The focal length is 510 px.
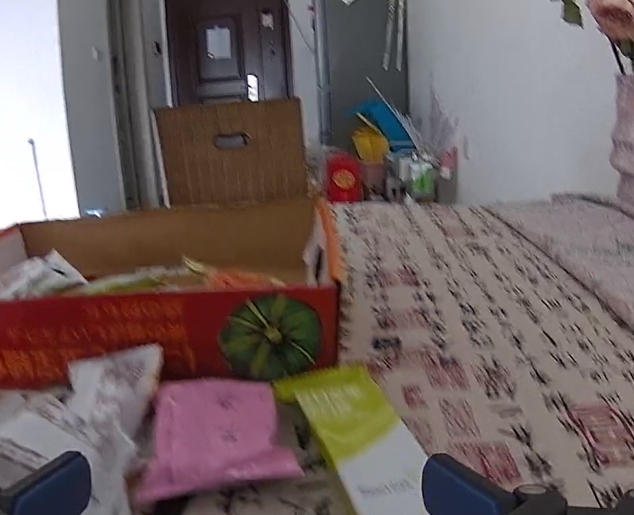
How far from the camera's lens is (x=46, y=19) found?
2425mm

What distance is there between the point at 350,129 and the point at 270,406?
3.036 metres

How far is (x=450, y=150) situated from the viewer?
2216 millimetres

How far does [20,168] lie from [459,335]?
3035 millimetres

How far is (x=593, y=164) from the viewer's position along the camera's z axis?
1.012m

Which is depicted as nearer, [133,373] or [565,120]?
[133,373]

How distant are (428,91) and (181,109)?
1.633m

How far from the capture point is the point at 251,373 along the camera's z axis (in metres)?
0.294

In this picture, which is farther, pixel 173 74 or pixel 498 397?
pixel 173 74

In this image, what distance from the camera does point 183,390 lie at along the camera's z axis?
10.30 inches

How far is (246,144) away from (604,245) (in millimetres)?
963

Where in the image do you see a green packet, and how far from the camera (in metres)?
[367,459], 0.211 metres

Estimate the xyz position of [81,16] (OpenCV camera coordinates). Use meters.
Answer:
(-1.434, -1.614, 2.769)

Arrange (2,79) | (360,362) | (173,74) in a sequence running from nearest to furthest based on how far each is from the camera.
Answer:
(360,362) < (2,79) < (173,74)

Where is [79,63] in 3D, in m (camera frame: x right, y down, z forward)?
(-1.421, -1.268, 2.774)

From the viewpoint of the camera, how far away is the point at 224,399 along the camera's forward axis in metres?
0.258

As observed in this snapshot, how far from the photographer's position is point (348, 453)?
0.216m

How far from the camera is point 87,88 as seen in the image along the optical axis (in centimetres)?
294.6
